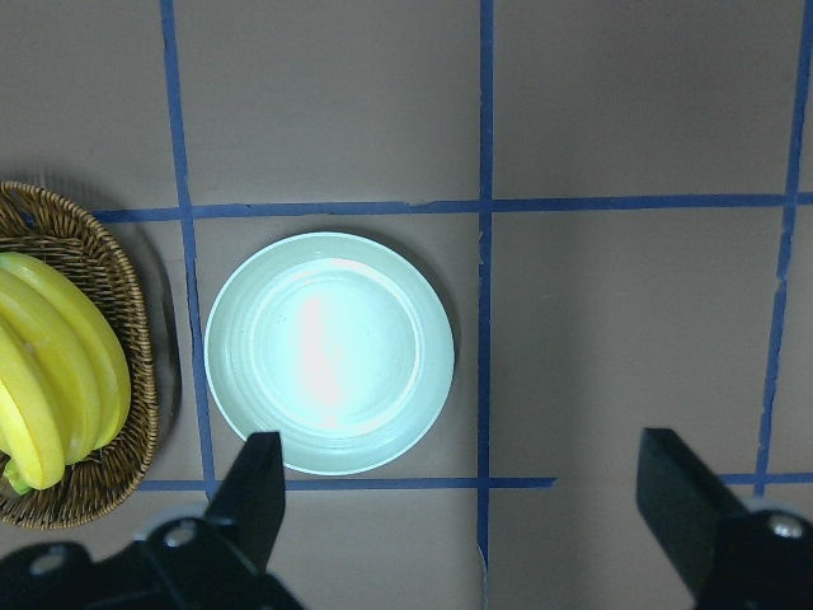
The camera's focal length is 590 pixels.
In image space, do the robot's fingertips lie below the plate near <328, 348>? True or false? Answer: True
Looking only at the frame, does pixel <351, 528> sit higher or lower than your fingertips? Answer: Lower
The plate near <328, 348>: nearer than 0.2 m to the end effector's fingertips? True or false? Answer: False
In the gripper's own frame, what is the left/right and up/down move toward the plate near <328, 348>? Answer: Left: 0.091 m, down: 0.066 m
